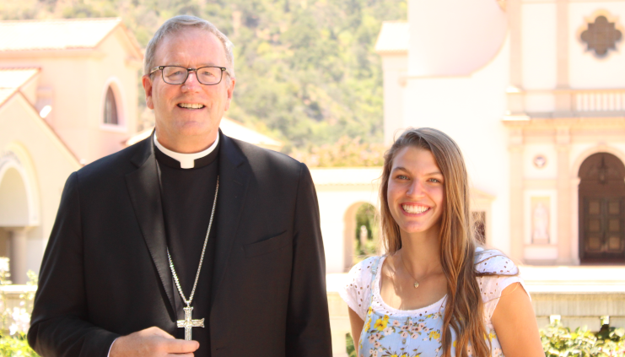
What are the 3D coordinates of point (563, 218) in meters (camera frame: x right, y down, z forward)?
(7.02, 1.11, 22.88)

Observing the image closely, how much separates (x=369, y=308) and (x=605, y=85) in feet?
73.0

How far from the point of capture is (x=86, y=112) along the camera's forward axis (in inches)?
1016

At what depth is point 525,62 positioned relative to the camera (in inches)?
929

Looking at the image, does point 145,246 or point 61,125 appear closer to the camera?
point 145,246

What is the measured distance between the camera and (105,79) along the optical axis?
27056mm

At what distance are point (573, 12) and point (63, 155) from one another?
584 inches

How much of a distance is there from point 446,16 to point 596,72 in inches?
198

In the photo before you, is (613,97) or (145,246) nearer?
(145,246)

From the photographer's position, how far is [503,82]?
23.7 meters

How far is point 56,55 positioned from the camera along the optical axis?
25.9m

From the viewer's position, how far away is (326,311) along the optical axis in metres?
2.77

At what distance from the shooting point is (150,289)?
8.64ft

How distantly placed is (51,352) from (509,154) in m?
21.8

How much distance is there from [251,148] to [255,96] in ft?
168

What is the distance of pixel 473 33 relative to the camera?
25768 mm

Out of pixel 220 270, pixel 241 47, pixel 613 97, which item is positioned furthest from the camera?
pixel 241 47

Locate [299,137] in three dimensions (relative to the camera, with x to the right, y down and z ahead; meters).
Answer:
(-0.83, -2.66, 53.57)

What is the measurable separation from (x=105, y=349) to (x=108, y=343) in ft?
0.07

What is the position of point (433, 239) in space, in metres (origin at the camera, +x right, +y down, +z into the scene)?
(0.43, 0.21, 2.89)

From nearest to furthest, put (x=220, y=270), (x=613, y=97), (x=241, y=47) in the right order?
(x=220, y=270)
(x=613, y=97)
(x=241, y=47)

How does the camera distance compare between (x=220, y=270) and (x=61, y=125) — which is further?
(x=61, y=125)

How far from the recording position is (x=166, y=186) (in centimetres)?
281
